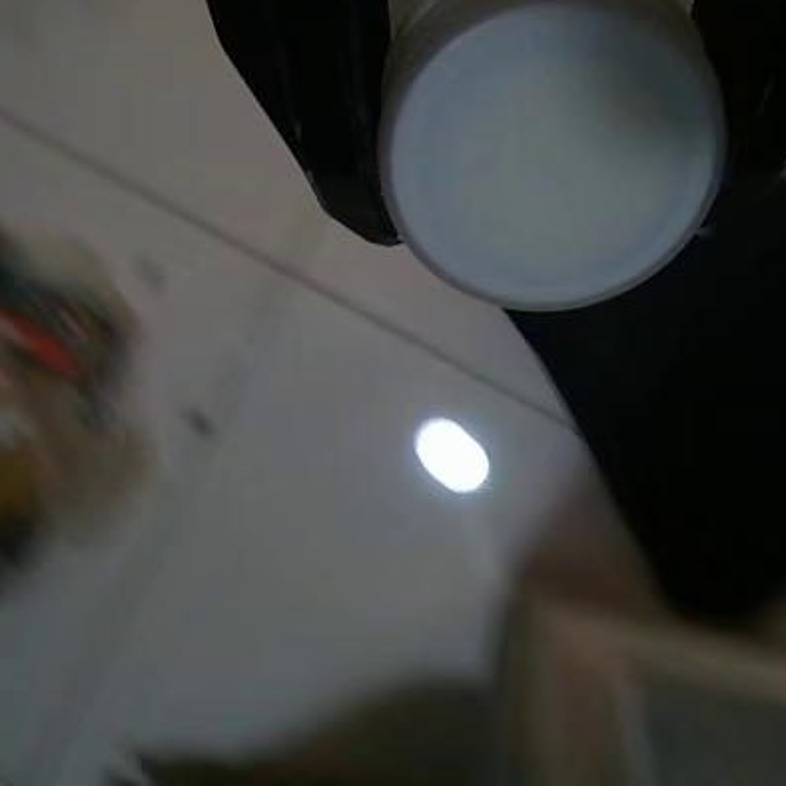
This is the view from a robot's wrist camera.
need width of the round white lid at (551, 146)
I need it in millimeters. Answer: 32 mm
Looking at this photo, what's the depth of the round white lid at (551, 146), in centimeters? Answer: 7.5 cm
